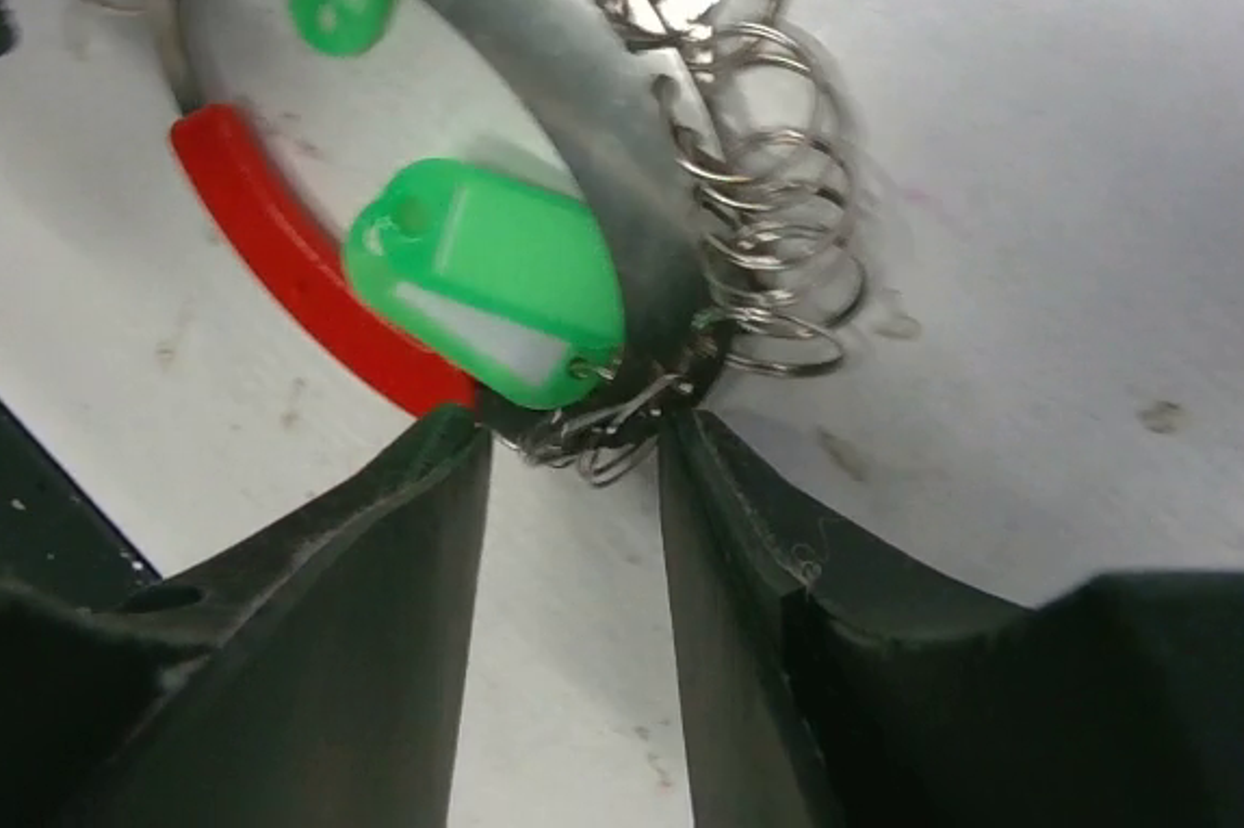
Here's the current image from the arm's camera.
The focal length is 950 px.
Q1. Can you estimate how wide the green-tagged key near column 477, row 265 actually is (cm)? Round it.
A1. about 5 centimetres

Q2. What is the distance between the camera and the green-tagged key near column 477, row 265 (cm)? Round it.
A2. about 15 centimetres

